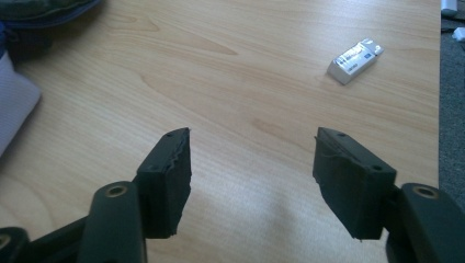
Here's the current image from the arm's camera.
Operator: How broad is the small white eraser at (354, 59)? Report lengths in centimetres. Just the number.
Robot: 1.9
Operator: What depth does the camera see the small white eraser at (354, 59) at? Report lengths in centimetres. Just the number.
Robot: 17.3
